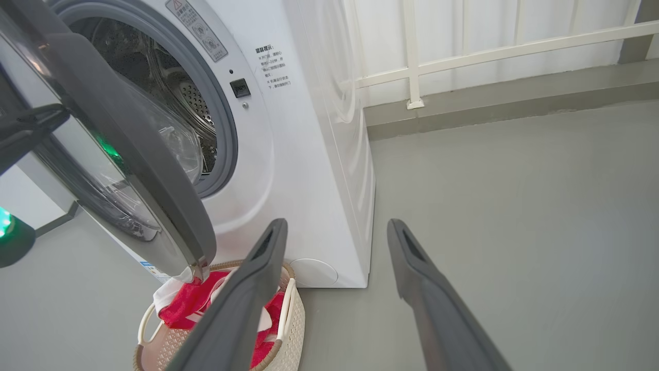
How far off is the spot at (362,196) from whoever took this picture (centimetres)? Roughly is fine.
58 centimetres.
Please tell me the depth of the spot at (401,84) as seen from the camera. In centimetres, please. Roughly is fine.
113 centimetres.
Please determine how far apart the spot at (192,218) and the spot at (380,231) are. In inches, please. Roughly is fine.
21 inches.
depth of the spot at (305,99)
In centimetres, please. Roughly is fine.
31 centimetres.
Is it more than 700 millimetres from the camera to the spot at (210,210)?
No.
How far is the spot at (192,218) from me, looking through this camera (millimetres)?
247 millimetres.
